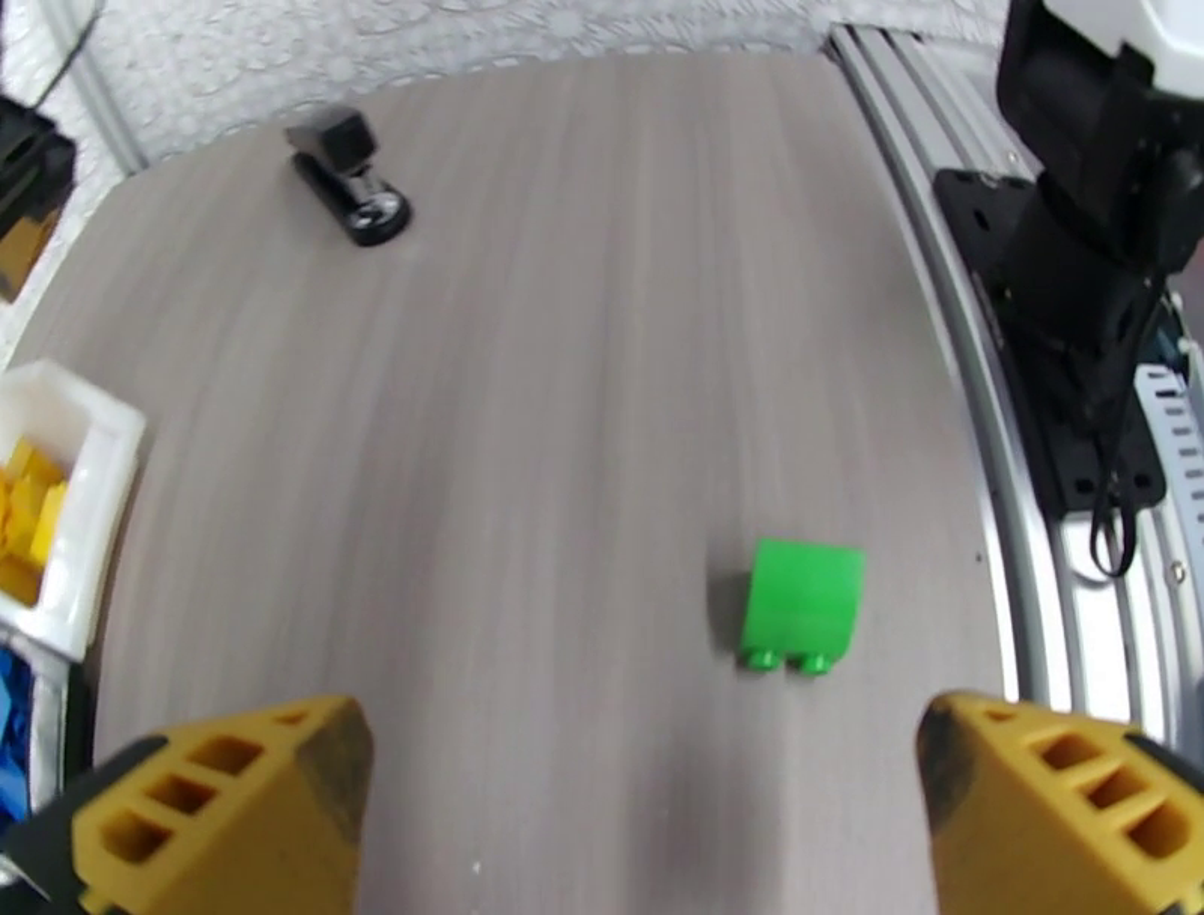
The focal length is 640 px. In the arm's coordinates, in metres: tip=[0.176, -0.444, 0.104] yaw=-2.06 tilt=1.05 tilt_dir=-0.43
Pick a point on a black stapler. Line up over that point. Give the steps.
Black stapler: at (331, 140)
Where the gripper would land: (667, 766)
Offset right in the image ≈ -0.149 m
Offset up in the image ≈ 0.248 m
Image right, in the arm's axes = (cos(yaw), sin(yaw)) = (cos(-2.06), sin(-2.06)) = (-0.470, -0.883)
Image up, in the arm's axes = (-sin(yaw), cos(yaw)) = (0.883, -0.470)
Move = offset right * image right + offset up * image up = -0.149 * (-0.470, -0.883) + 0.248 * (0.883, -0.470) = (0.289, 0.015) m
Target = tip + move = (0.176, -0.444) + (0.289, 0.015) = (0.465, -0.429) m
Length of the move = sqrt(0.289^2 + 0.015^2) = 0.289 m
Lined up to begin with (within 0.02 m)? 0.289 >= 0.02, so no
